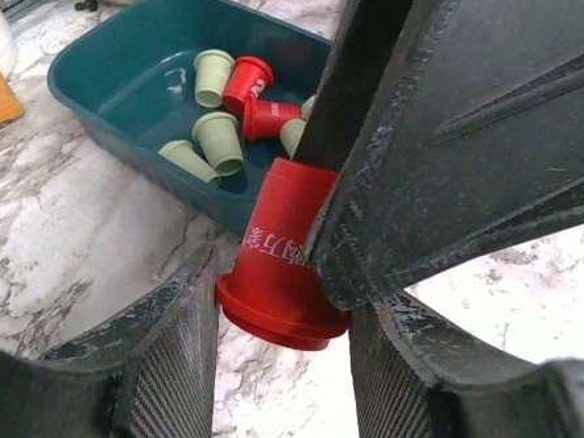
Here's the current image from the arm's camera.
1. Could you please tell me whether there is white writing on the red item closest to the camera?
Yes, there is white writing on its side.
2. How far is the storage basket at 120,133 from me, looking through this camera, in inches? Number only.
13.7
3. distance from camera to point 423,98, in inches? Number only.
3.4
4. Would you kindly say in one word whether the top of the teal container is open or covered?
Open
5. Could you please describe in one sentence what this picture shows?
A black gripper holds a small red cup-shaped item above a marbled surface, with more red and pale green ones in a teal container behind it.
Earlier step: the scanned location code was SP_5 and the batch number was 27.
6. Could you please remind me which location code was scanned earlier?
The scanned location code was SP_5.
7. How far into the scene is the red capsule at 280,265, counting from the camera, in inches? Number only.
4.8
